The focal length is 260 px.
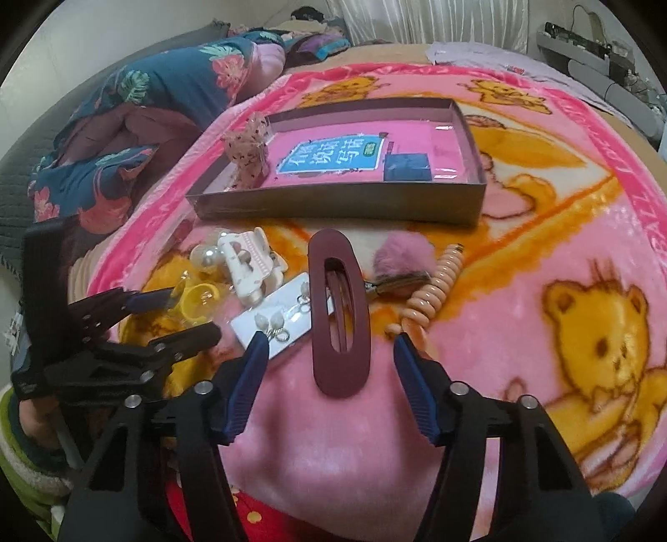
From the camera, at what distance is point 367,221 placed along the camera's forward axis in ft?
0.686

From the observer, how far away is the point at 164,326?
19.5 centimetres

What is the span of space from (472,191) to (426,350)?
0.378 ft

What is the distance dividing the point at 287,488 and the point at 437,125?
0.418 meters

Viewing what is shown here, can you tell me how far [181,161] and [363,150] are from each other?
40.9cm

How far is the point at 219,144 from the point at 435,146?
16.80 inches

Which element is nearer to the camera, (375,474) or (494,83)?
(375,474)

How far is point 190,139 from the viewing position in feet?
1.766

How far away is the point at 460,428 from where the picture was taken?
0.056 meters

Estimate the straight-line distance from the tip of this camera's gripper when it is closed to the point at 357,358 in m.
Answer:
0.017

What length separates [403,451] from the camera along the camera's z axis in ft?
0.358

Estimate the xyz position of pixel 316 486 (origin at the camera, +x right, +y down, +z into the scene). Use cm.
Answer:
(-0.8, 12.6, 11.2)

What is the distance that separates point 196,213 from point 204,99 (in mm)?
406

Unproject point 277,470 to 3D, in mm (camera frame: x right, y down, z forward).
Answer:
(-33, 120, 119)

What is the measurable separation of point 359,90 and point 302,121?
20.9 cm

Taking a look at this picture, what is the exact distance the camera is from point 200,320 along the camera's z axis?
0.178 metres

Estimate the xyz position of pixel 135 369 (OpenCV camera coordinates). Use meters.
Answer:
(-0.109, 0.053, 0.104)

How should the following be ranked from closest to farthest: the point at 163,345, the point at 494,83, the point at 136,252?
the point at 163,345, the point at 136,252, the point at 494,83

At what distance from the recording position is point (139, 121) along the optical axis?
1.435 ft

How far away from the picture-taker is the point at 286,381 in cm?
14.3

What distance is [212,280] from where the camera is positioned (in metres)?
0.208

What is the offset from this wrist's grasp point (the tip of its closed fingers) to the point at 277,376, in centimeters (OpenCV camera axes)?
(-3.4, 2.7, 1.7)

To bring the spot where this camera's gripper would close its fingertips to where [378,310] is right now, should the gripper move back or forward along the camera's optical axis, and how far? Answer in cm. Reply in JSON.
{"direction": "forward", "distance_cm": 2.8}

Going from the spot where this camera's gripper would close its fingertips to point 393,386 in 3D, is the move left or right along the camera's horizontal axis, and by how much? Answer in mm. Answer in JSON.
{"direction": "right", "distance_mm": 33}

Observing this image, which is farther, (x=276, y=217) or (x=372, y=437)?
(x=276, y=217)

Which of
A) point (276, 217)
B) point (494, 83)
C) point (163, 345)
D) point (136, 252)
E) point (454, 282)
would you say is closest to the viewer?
point (163, 345)

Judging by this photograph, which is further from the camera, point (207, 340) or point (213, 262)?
point (213, 262)
